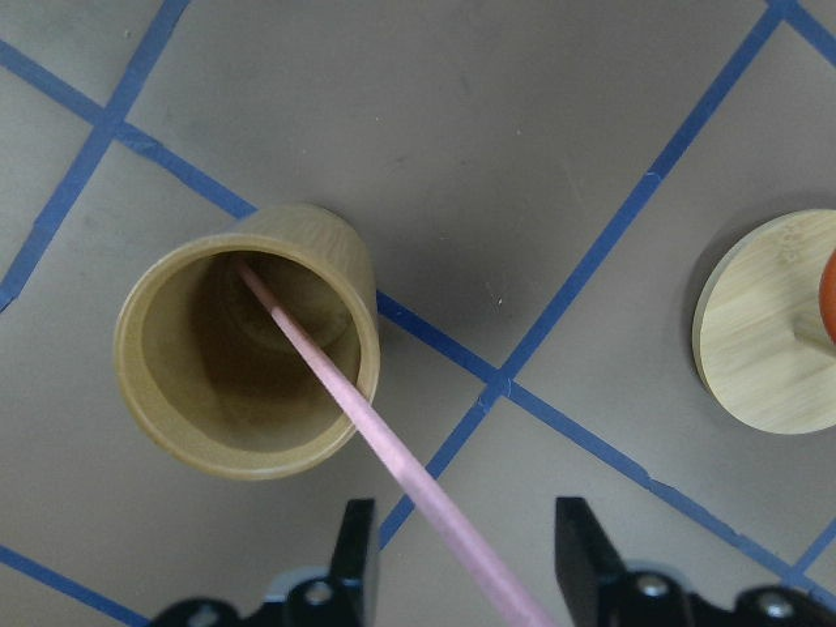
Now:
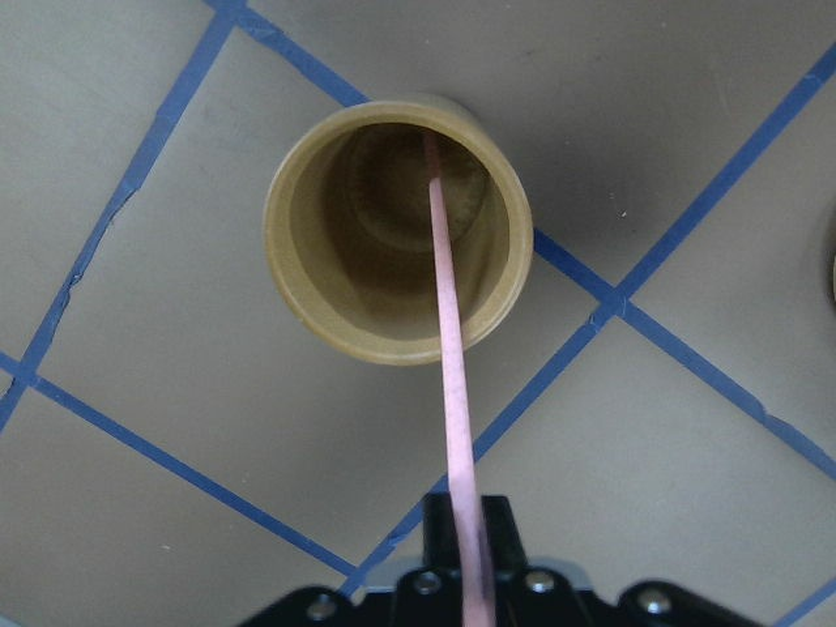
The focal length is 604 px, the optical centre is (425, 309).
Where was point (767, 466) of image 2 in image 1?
[658, 530]
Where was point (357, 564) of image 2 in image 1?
out of view
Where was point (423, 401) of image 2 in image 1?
[322, 493]
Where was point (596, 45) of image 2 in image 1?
[460, 151]
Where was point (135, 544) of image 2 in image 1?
out of view
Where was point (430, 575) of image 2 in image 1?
on the gripper
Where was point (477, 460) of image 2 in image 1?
[381, 549]
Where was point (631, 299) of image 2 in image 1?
[515, 380]
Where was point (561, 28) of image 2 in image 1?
[426, 137]
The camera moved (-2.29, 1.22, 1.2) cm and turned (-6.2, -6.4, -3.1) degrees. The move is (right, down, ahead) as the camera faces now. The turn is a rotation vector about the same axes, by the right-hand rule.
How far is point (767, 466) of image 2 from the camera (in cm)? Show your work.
Match in image 1: (658, 530)
Lens distortion: small
Corrected for the turn = (658, 530) rotated by (6.2, 6.4, 3.1) degrees = (718, 481)
Disparity in x = 718 − 767 = -49 px
Pixels from centre = 718 − 425 = 293 px
Depth = (focal length × move right − pixels from centre × move ahead) ÷ disparity = (604 × (-2.29) − 293 × 1.2) ÷ (-49) = (-1383.16 − 351.6) ÷ (-49) = -1734.76 ÷ (-49) = 35.4 cm
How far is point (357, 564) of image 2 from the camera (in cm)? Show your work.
Match in image 1: out of view, so can't triangulate
Depth ≈ 39.2 cm
